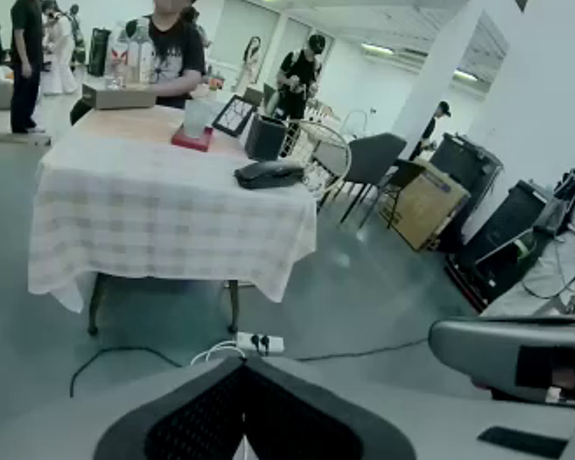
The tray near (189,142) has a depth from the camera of 638 mm.
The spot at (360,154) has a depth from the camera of 1559 mm.
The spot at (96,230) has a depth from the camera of 467 mm.
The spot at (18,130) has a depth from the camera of 1569 mm.
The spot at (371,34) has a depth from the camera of 5054 mm.
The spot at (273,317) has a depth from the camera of 1114 mm.
